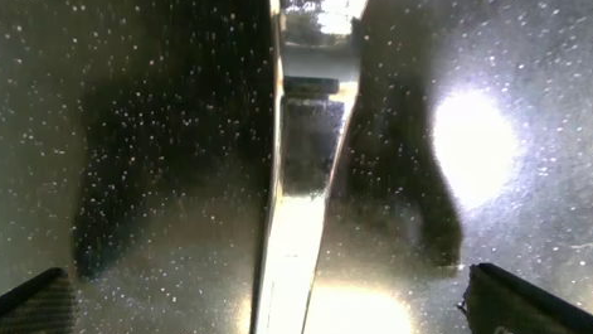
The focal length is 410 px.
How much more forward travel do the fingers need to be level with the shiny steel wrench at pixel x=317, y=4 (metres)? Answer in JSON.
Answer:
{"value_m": 0.005}
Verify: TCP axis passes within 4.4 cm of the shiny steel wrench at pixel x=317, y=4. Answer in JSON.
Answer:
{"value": false}
